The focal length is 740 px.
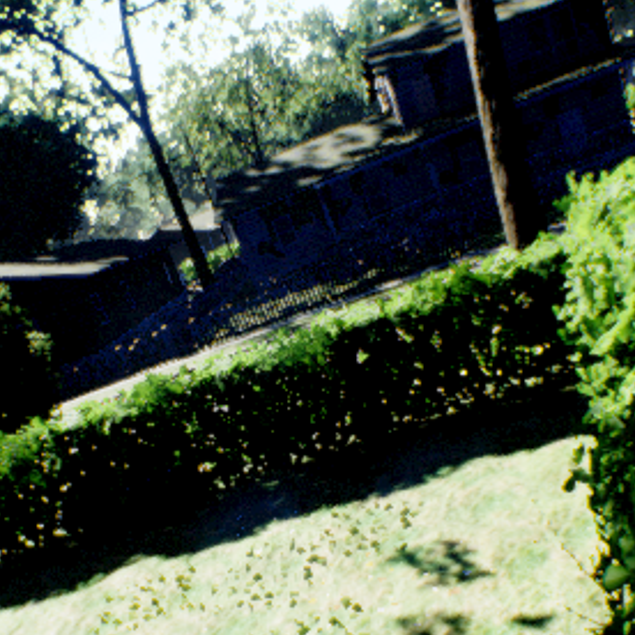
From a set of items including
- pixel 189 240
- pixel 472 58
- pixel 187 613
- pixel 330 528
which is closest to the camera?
pixel 187 613

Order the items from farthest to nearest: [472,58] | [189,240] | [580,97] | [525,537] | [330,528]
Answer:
[189,240] → [580,97] → [472,58] → [330,528] → [525,537]

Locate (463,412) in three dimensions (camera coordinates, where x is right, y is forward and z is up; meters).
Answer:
(2.37, 12.20, -1.65)

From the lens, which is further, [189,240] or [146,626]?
[189,240]

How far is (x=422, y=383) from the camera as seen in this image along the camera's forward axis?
11.5 metres

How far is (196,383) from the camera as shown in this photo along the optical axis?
457 inches

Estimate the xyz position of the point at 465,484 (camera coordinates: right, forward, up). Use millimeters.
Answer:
(1919, 9573, -2233)

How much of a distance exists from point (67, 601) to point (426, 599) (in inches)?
227

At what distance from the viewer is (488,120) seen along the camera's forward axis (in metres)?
14.5

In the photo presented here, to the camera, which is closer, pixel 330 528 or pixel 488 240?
pixel 330 528

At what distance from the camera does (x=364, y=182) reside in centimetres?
3956

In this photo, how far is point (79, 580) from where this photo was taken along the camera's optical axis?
1081 cm

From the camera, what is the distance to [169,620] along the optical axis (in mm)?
8631

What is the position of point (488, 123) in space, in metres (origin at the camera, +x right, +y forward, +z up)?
(3.11, 14.53, 3.46)

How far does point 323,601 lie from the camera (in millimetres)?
7874

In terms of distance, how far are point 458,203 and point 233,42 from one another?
123 ft

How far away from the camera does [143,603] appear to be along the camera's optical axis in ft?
30.5

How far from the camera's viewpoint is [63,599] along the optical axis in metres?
10.3

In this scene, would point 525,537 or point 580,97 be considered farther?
point 580,97

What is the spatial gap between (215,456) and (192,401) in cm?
103

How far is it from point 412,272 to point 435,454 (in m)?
18.0

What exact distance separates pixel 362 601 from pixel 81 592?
16.3 ft

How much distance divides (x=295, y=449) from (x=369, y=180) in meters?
29.2
